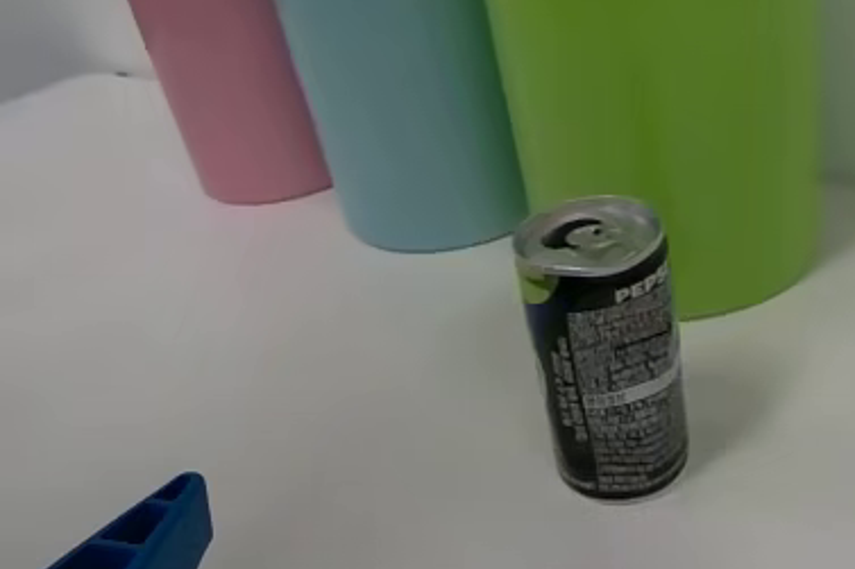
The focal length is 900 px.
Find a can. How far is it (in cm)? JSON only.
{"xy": [606, 350], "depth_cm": 30.0}
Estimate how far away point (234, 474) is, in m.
0.386
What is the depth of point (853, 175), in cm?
52.2
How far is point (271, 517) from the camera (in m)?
0.357
